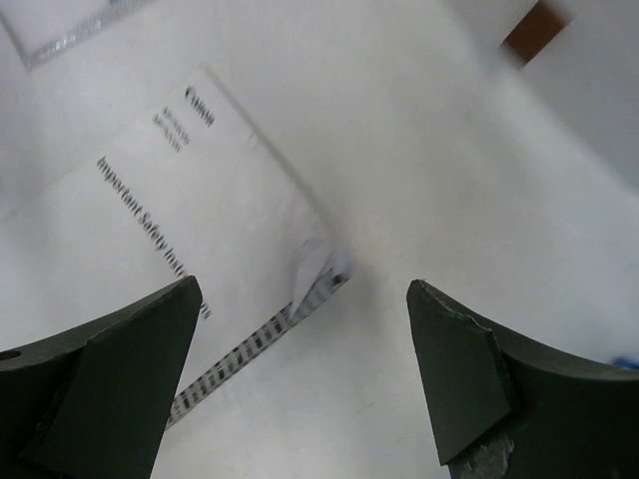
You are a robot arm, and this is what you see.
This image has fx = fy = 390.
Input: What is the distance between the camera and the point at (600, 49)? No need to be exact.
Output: 26 centimeters
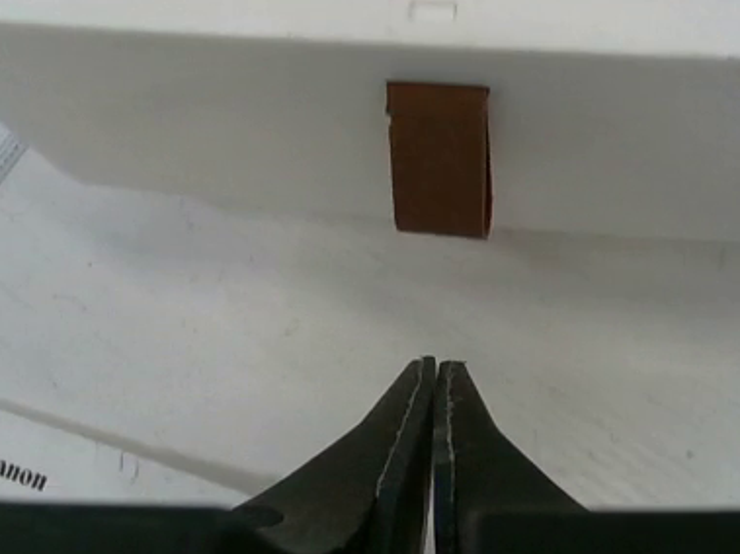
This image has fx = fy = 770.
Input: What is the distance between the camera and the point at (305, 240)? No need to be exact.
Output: 30 centimeters
